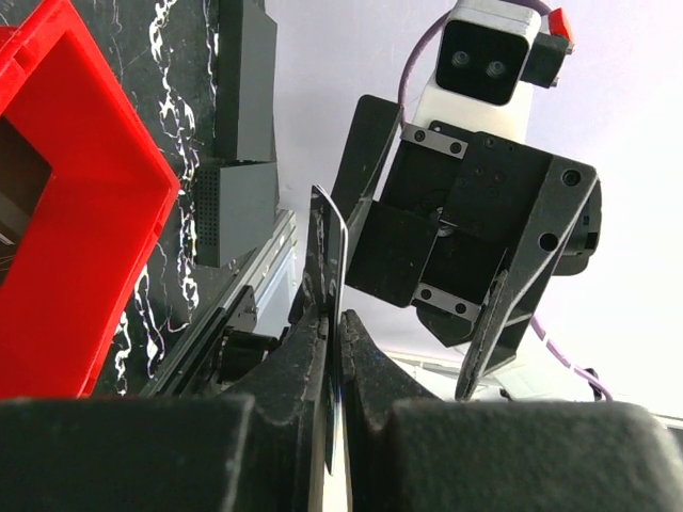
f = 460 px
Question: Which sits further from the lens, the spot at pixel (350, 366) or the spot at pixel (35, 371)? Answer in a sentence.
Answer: The spot at pixel (35, 371) is the more distant one.

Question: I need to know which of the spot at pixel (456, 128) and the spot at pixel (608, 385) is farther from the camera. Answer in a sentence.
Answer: The spot at pixel (608, 385) is further away.

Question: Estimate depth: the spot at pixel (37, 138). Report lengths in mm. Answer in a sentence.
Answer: The spot at pixel (37, 138) sits about 246 mm away.

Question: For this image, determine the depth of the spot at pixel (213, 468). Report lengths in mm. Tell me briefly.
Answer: Depth: 32 mm.

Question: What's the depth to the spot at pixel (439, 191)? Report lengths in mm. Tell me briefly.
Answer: 246 mm from the camera.

